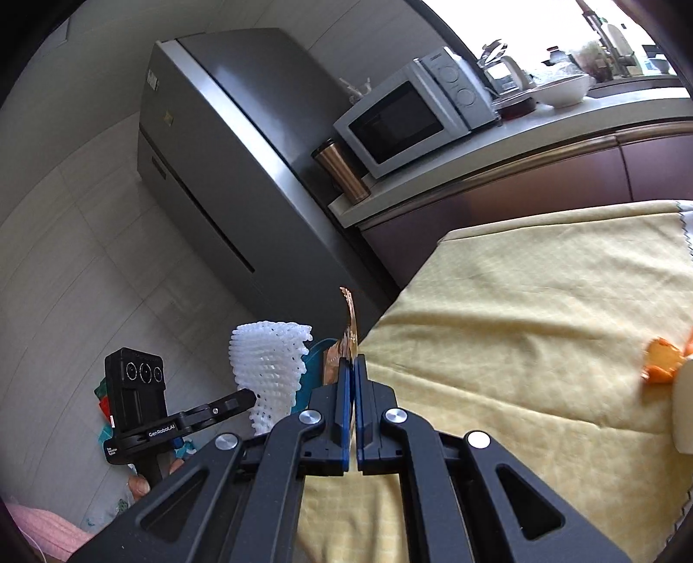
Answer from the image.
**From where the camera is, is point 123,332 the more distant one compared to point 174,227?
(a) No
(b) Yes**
(a) No

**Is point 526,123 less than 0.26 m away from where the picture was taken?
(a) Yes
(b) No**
(b) No

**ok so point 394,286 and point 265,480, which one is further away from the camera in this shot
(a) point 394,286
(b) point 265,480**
(a) point 394,286

